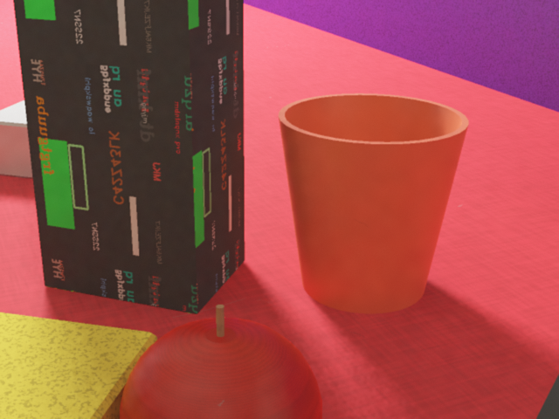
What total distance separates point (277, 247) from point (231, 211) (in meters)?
0.057

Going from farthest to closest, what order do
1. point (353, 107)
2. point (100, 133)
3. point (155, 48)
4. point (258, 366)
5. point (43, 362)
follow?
point (353, 107) → point (100, 133) → point (155, 48) → point (43, 362) → point (258, 366)

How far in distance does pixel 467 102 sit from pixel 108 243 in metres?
0.485

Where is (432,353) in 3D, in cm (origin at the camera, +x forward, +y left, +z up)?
(35.6, -6.8, -6.4)

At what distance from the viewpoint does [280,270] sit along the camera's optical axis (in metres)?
0.432

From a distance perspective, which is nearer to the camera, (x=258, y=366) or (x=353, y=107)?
(x=258, y=366)

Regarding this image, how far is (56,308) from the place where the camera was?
1.280 ft

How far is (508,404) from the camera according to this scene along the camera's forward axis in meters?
0.322

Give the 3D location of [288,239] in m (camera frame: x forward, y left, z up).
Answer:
(0.470, -0.005, -0.018)

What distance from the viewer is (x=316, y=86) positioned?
82.9 cm

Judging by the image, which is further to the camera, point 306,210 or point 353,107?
point 353,107

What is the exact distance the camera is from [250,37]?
1.098 m

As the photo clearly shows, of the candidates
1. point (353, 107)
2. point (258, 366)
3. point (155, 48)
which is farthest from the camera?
point (353, 107)

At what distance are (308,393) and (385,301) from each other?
0.143 m

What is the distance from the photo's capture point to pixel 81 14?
0.348 metres

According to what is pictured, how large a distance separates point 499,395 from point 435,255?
13.4cm

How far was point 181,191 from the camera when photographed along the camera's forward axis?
36.4cm

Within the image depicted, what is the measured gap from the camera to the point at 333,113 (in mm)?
423

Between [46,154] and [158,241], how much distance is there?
2.67 inches

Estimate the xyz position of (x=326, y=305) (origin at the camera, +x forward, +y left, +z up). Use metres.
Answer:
(0.396, -0.023, -0.047)

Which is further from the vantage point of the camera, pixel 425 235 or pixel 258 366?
pixel 425 235

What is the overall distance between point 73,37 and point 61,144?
0.052 metres

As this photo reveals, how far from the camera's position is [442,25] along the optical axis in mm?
890
